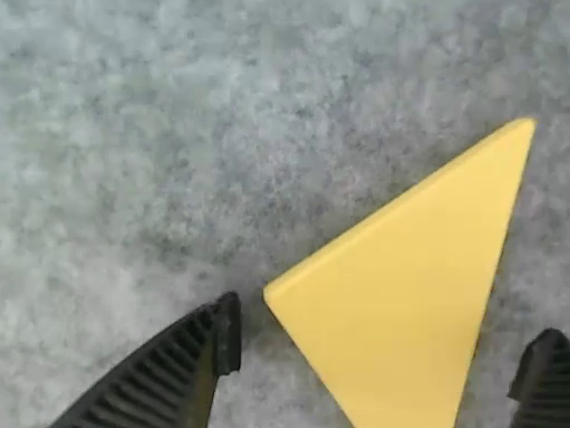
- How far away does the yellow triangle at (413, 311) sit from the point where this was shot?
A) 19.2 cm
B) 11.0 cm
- B)
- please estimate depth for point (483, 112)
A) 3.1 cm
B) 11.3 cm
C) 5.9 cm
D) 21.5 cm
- B)
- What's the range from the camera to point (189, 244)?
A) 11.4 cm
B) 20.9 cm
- A)
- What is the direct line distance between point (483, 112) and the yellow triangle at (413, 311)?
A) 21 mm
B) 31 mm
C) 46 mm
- C)
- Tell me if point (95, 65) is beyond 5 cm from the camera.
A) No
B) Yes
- B)
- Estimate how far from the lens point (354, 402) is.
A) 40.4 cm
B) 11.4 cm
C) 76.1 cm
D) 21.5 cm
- B)
